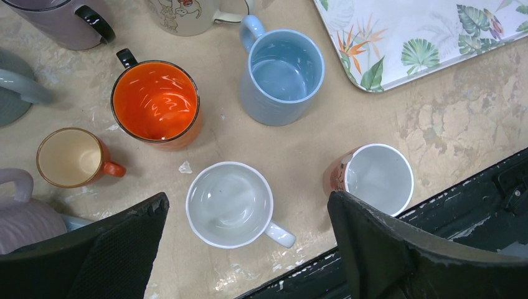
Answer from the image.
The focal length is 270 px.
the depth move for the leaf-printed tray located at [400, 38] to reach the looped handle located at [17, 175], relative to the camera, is closer
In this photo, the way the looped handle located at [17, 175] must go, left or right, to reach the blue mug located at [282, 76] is right.
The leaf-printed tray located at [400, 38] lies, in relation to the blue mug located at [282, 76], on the right side of it in the image.
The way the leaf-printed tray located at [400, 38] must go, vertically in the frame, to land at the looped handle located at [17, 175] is down.
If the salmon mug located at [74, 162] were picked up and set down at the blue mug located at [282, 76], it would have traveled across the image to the right.
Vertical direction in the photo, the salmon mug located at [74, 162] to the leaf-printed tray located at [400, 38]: up.
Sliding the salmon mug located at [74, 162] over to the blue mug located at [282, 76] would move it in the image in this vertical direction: up.
